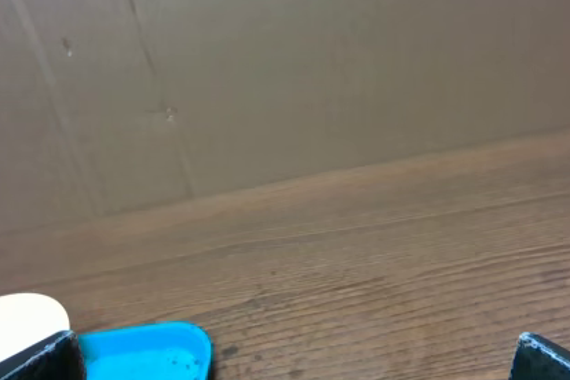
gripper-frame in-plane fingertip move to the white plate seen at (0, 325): 0.27 metres left and 0.21 metres down
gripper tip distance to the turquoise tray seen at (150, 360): 0.31 metres
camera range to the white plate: 0.41 metres
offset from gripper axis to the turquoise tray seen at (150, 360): 0.12 metres left and 0.20 metres down
